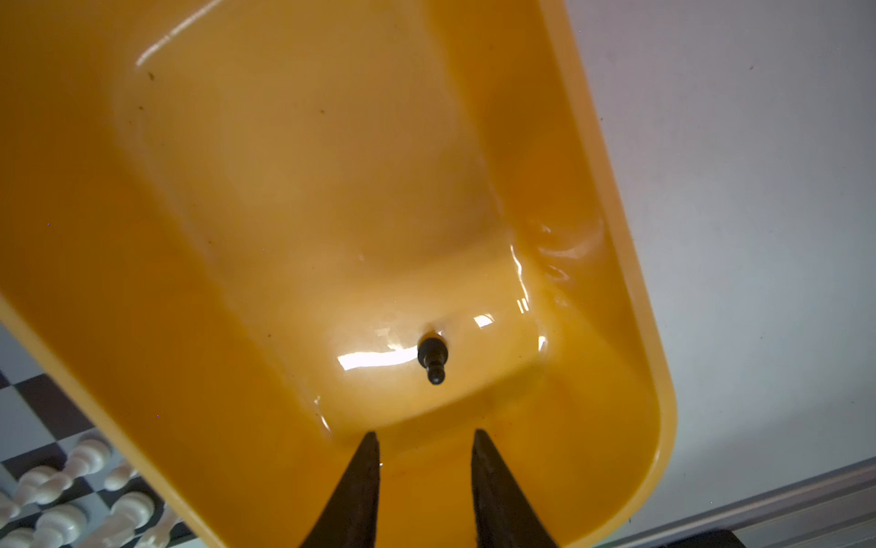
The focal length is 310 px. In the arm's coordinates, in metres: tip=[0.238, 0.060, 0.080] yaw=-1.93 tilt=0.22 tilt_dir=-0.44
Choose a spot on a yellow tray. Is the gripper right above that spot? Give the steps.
Yellow tray: at (213, 165)
Going straight down, the gripper lands at: (415, 344)
Error right in the image ≈ -0.087 m
Error up in the image ≈ 0.081 m
Image right, in the arm's axes = (cos(yaw), sin(yaw)) = (cos(-1.93), sin(-1.93)) = (-0.352, -0.936)
Image up, in the arm's axes = (-sin(yaw), cos(yaw)) = (0.936, -0.352)
Move = error right × image right + error up × image up = -0.087 × (-0.352, -0.936) + 0.081 × (0.936, -0.352) = (0.106, 0.053) m
New position = tip + move = (0.238, 0.060) + (0.106, 0.053) = (0.344, 0.113) m
Distance to move = √(0.106² + 0.053²) = 0.119 m
Lined up (within 0.02 m)? 0.119 ≥ 0.02, so no
